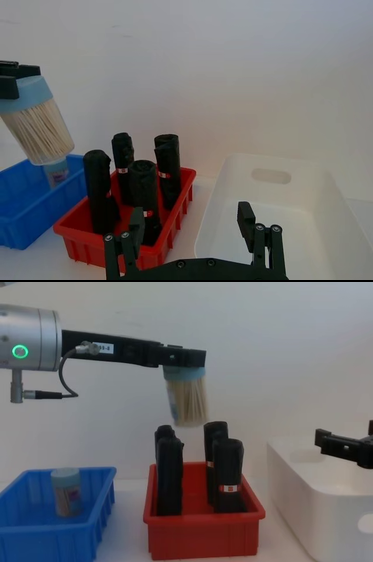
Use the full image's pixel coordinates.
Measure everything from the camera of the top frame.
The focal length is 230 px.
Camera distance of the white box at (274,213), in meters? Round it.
0.47 meters.
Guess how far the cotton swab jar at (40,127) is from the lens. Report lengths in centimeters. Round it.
21 centimeters.
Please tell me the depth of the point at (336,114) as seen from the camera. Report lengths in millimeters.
468 millimeters.
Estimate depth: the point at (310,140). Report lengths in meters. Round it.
0.50 meters.
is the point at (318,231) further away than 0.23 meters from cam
Yes.
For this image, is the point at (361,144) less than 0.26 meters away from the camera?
No.
